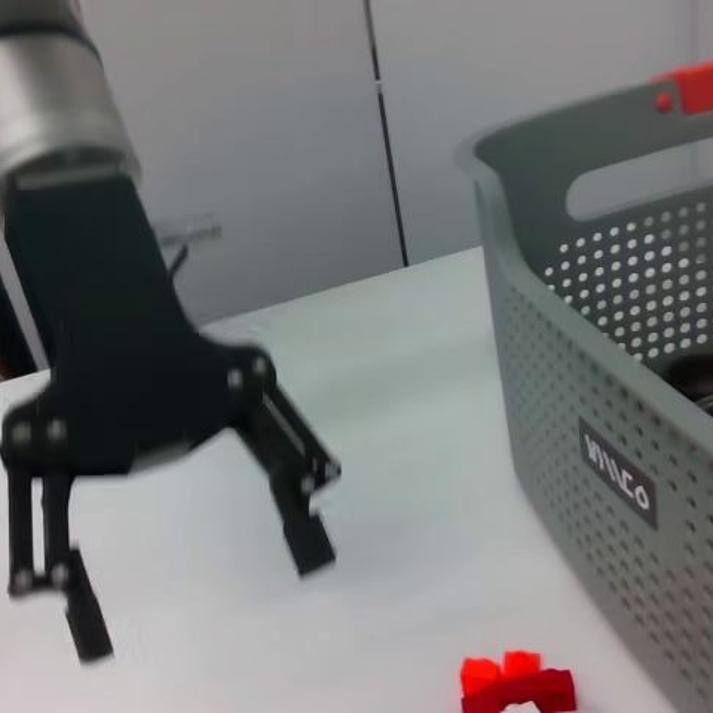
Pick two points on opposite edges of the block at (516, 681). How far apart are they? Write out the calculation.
Physical span ~ 4.6 cm
Opposite edges: (461, 681), (572, 681)
Apparent span = 572 - 461 = 111 px
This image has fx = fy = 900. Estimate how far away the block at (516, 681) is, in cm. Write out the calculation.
Distance = focal length * physical span / apparent span = 900 * 4.6 / 111 = 37.3 cm
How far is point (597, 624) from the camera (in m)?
0.42
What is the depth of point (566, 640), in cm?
41.4
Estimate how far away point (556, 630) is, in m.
0.42
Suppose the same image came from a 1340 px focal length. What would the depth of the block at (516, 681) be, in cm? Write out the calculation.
Distance = focal length * physical span / apparent span = 1340 * 4.6 / 111 = 55.5 cm
